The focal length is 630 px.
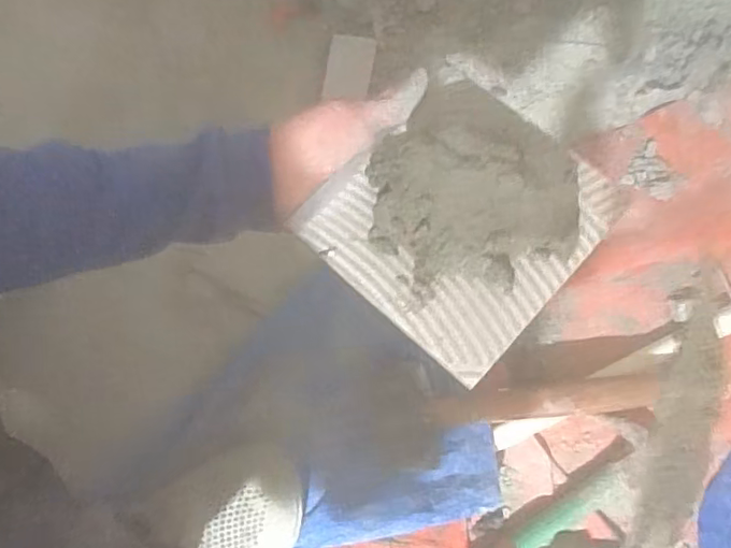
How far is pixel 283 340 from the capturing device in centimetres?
63.3

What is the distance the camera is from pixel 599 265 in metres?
0.638

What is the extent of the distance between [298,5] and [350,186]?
0.390m

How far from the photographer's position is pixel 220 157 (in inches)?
15.42

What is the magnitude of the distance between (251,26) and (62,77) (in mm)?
211

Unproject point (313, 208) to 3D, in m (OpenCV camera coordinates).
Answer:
(-0.032, -0.039, 0.379)

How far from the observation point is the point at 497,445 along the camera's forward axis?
1.981 feet

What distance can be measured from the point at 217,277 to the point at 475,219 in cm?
37.6

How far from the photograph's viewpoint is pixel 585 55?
0.682 metres

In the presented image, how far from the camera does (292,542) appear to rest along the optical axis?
570mm

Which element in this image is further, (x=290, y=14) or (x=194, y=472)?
(x=290, y=14)

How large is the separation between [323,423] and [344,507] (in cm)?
7.8

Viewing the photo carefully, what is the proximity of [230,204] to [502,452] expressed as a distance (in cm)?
37.8

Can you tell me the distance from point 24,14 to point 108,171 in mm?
421

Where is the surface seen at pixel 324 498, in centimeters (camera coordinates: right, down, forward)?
(-3.8, 20.8, 58.3)

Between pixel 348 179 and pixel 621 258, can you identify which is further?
pixel 621 258

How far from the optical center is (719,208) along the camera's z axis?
2.123 feet

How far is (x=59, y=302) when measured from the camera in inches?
24.84

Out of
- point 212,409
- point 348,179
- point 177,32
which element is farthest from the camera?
point 177,32

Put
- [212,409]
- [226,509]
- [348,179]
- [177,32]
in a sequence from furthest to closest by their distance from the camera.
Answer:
1. [177,32]
2. [212,409]
3. [226,509]
4. [348,179]

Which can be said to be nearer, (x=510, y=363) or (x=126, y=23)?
(x=510, y=363)

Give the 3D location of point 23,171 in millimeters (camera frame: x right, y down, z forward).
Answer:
(-198, -60, 363)

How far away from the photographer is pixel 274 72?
2.268ft
